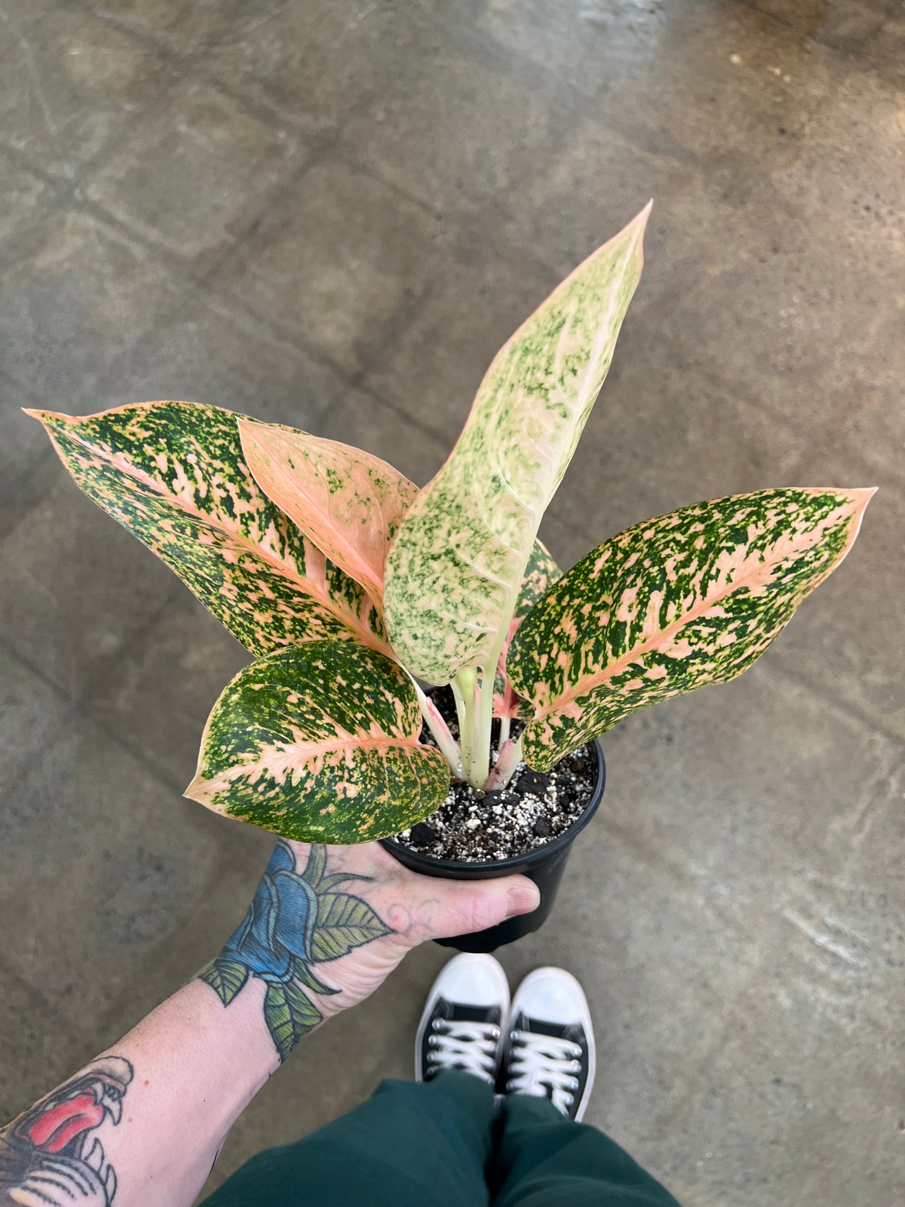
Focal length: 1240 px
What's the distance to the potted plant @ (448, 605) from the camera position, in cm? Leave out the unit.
46.9
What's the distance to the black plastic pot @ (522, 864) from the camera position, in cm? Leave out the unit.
63.0
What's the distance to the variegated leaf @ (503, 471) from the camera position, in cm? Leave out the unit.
42.2
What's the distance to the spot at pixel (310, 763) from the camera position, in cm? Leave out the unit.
49.6
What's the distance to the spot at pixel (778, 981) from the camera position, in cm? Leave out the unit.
94.3
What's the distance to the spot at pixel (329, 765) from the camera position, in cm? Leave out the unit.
50.5
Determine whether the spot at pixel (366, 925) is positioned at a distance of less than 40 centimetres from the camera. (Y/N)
N
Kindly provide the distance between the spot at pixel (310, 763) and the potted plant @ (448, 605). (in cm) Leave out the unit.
8.8
